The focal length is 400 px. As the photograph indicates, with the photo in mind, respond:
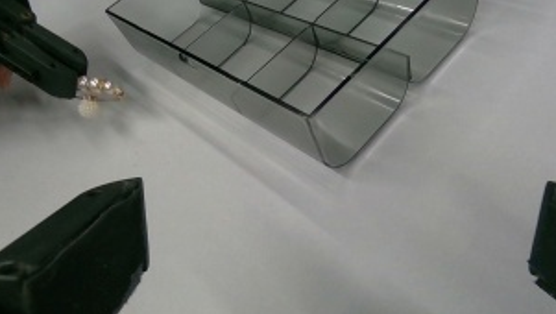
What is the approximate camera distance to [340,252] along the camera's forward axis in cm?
16.2

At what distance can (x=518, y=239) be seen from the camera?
0.143 metres

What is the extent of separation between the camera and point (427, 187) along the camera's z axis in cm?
16.7

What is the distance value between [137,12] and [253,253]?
0.186 metres

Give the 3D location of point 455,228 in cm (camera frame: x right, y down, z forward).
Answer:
(6.9, 2.8, 15.3)

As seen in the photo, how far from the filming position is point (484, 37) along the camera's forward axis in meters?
0.206

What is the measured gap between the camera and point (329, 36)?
0.211 metres

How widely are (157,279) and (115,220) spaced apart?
4.76 inches

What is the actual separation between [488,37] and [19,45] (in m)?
0.259

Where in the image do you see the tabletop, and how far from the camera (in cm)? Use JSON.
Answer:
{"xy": [294, 244], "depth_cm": 17.1}

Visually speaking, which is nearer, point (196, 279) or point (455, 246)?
point (455, 246)

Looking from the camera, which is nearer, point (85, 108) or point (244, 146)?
point (244, 146)

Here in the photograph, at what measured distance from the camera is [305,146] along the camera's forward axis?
0.183m

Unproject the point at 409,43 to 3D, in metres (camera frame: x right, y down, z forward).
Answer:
(0.057, -0.050, 0.173)

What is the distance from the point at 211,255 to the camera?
0.182m

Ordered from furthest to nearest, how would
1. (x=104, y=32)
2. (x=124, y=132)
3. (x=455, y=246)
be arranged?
1. (x=104, y=32)
2. (x=124, y=132)
3. (x=455, y=246)

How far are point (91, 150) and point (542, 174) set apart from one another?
9.55 inches

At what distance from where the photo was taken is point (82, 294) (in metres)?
0.066
